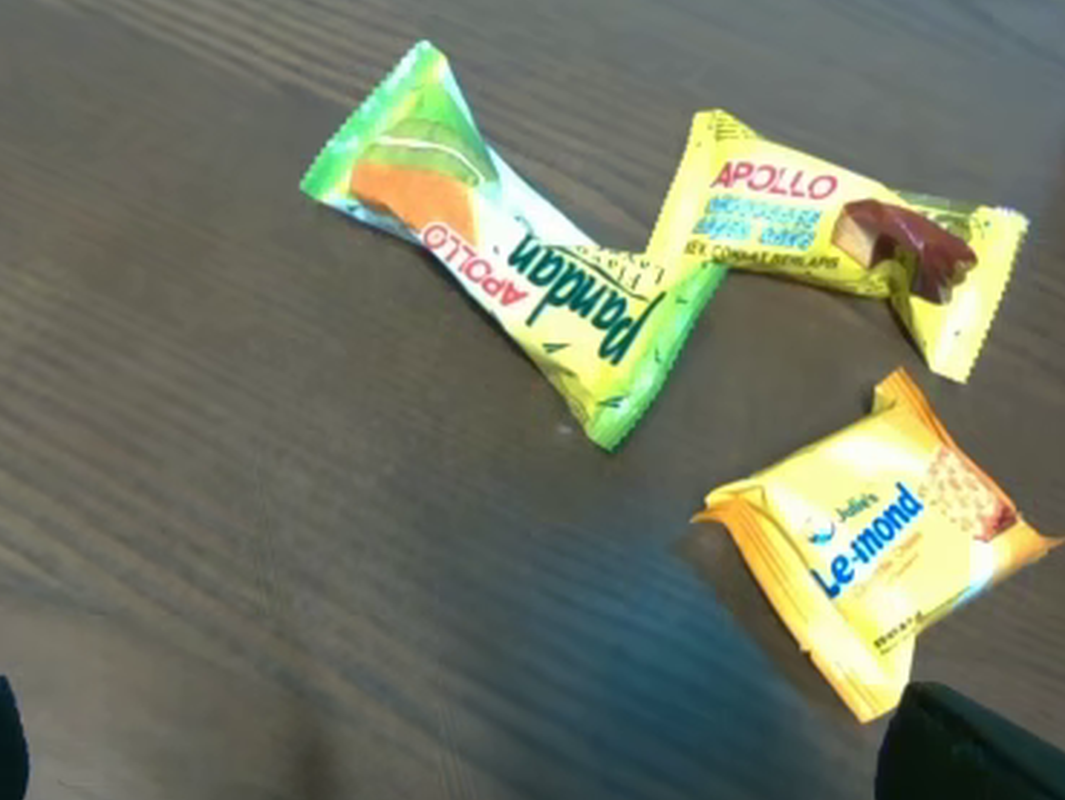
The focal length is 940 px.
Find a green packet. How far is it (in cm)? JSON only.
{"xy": [595, 307], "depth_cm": 24.0}
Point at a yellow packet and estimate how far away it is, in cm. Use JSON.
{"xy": [878, 527], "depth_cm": 21.9}
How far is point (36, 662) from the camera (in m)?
0.196
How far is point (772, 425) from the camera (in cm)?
26.5
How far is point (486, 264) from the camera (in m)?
0.246
